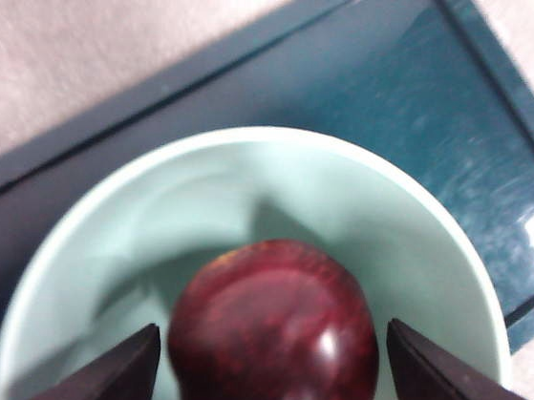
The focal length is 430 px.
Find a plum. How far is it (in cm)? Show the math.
Position in the image: (274, 347)
Endpoints: (168, 348), (377, 348)
Apparent size = 377 − 168 = 209 px
True size ≈ 5.2 cm
Depth = focal length × true size / apparent size = 430 × 5.2 / 209 = 10.7 cm
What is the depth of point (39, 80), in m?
0.16
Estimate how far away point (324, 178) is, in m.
0.13
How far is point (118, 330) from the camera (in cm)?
13.8
